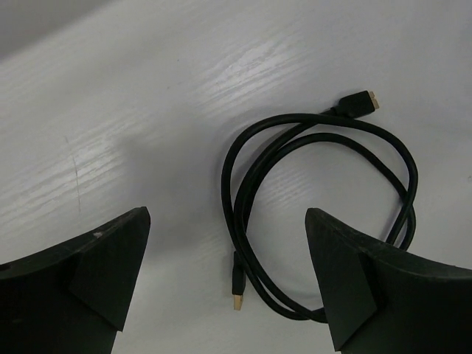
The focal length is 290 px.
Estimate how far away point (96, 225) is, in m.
0.17
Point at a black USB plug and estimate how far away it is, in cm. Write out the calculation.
Pixel: (355, 106)
Endpoints: (351, 94), (359, 117)
Size in the image = sqrt((359 - 351)^2 + (117 - 94)^2) = 24 px
Real size: about 1.5 cm
Distance = focal length * real size / size in the image = 290 * 1.5 / 24 = 18.1 cm
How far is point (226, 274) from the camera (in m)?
0.19
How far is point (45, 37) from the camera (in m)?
0.15
